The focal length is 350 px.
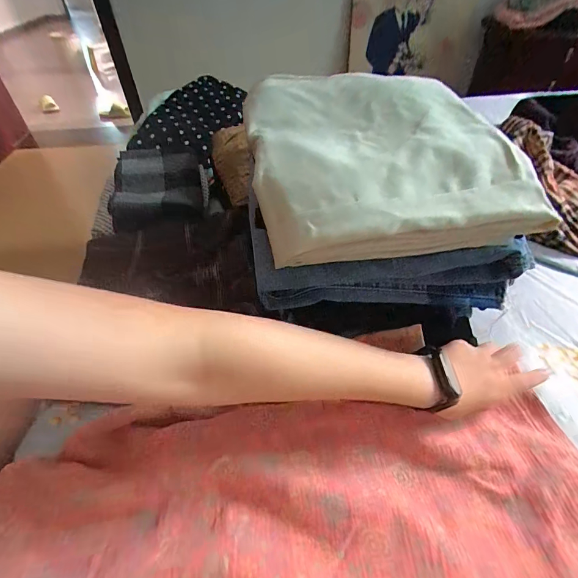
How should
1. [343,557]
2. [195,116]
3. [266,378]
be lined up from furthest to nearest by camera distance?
[195,116], [343,557], [266,378]

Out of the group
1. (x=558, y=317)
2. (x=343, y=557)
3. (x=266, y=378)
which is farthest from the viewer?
(x=558, y=317)

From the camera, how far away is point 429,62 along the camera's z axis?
203.1 centimetres

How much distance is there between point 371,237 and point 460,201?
0.075 meters

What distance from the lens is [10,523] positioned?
1.009 ft

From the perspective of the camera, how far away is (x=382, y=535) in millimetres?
295

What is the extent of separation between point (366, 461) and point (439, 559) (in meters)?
0.090

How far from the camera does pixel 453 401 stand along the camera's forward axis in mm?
303

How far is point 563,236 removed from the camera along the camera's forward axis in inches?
20.91

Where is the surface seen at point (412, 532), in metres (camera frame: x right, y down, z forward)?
(0.105, 0.207, 0.295)

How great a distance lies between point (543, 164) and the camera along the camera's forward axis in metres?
0.562

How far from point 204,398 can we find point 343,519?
0.583 feet

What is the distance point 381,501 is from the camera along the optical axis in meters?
0.307

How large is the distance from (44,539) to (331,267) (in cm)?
34.7

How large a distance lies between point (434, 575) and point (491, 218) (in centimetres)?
28.7

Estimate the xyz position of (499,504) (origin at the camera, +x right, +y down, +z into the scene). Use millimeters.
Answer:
(193, 197, 317)

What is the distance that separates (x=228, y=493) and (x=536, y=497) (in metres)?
0.282

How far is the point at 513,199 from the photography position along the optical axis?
274 mm

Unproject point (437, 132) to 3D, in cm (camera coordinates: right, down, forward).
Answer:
(12.9, -13.7, 30.2)

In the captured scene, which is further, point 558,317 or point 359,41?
point 359,41

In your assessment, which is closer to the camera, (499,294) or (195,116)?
(499,294)

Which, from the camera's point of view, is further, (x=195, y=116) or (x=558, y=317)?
(x=195, y=116)

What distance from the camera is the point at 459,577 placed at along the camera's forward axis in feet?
0.915
